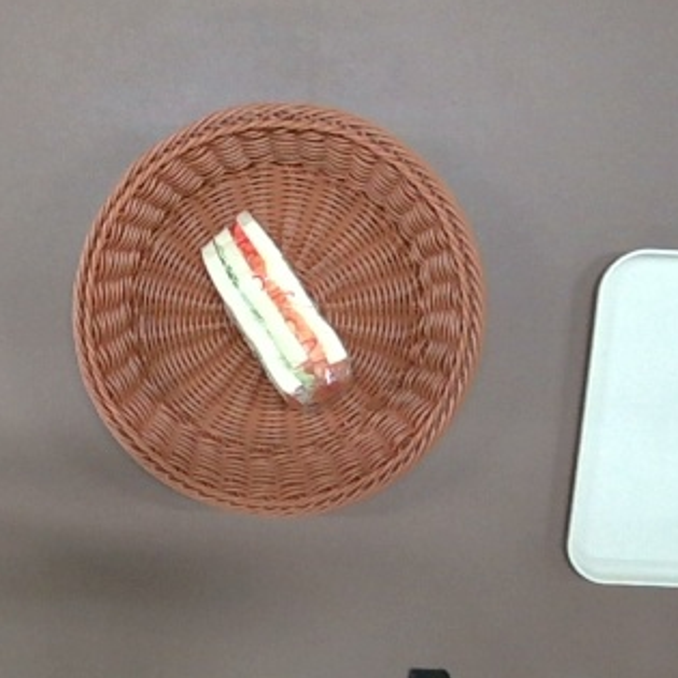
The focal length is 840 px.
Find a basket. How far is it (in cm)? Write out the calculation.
Location: (160, 403)
Edges: (77, 270), (481, 346)
Size in pixels = sqrt((481 - 77)^2 + (346 - 270)^2) = 411 px
True size ≈ 29.3 cm
Depth = focal length * true size / size in pixels = 840 * 29.3 / 411 = 59.9 cm
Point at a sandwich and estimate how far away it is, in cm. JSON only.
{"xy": [276, 311], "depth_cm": 55.0}
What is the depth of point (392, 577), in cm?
68.8
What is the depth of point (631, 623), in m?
0.686
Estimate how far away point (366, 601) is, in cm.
69.3
